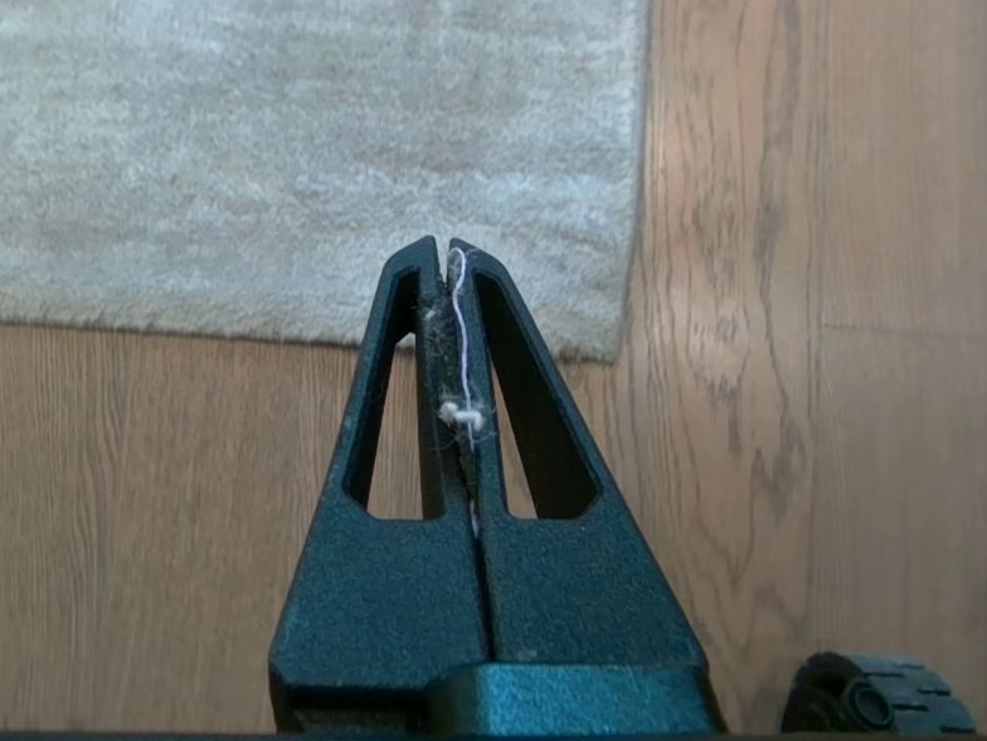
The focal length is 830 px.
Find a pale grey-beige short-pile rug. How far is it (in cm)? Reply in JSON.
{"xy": [4, 82], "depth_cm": 62.1}
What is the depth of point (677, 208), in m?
0.62
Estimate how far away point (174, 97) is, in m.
0.62
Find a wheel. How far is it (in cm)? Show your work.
Position in the image: (860, 693)
Edge pixels: (789, 691), (953, 696)
Apparent size = √((953 − 789)² + (696 − 691)²) = 164 px
True size ≈ 10.8 cm
Distance = focal length × true size / apparent size = 830 × 10.8 / 164 = 54.7 cm
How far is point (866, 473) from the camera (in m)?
0.61
